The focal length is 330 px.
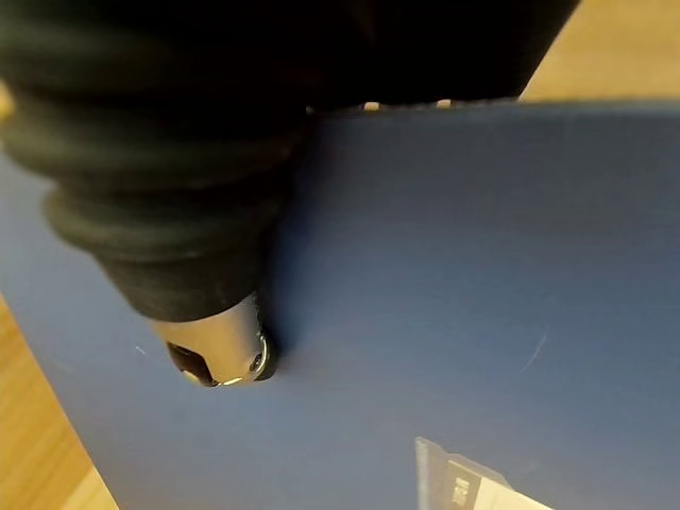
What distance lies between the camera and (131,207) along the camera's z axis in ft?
0.25

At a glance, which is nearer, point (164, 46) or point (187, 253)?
point (164, 46)

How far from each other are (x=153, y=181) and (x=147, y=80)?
19 mm

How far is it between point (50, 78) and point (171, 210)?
30 mm

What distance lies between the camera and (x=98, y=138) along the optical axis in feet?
0.21

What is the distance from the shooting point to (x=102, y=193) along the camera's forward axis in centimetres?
7.2

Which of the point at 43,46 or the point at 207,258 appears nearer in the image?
the point at 43,46

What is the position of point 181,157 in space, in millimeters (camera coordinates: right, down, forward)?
(-29, -23, 68)

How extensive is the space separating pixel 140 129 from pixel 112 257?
0.03 m

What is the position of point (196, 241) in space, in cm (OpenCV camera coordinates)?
(-3.1, -0.7, 8.0)

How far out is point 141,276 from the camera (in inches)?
3.37

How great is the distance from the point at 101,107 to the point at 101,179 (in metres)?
0.01

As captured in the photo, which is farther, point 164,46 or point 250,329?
point 250,329

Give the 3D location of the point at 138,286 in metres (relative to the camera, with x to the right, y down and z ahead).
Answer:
(-0.048, 0.004, 0.087)

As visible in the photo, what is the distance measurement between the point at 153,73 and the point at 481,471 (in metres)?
0.18

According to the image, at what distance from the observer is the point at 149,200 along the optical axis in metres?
0.07

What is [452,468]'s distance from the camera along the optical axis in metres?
0.15

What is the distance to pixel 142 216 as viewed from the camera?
0.247 ft

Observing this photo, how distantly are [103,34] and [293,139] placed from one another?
4.0cm

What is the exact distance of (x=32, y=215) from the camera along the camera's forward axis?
18.3 cm

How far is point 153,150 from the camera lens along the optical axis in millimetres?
66
